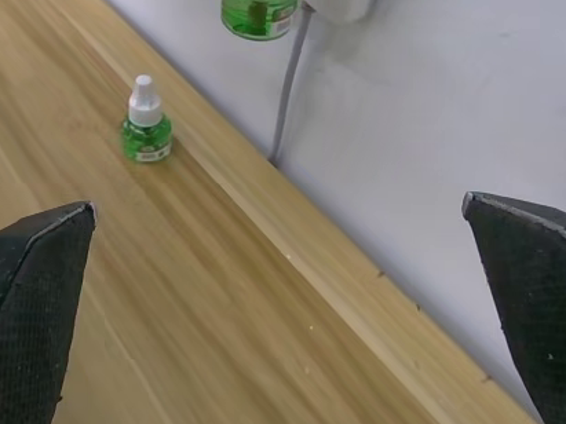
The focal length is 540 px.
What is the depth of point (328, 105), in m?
0.39
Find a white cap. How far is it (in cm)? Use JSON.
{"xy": [146, 106], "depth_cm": 42.8}
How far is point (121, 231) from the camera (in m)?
0.39
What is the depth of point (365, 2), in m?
0.31
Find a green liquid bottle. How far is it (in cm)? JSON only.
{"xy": [256, 15], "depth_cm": 29.0}
